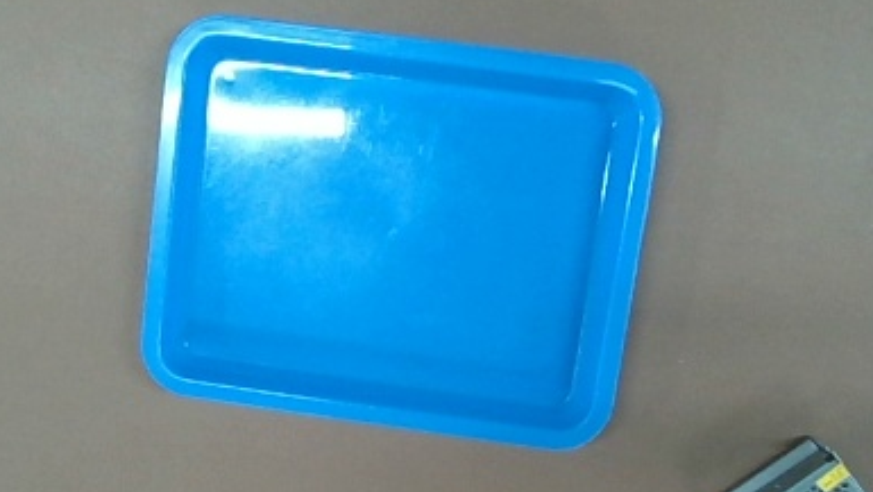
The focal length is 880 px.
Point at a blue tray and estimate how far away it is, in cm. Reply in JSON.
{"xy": [397, 223], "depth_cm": 62.7}
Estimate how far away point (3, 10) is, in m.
0.624
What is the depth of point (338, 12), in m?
0.611
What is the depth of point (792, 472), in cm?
61.2
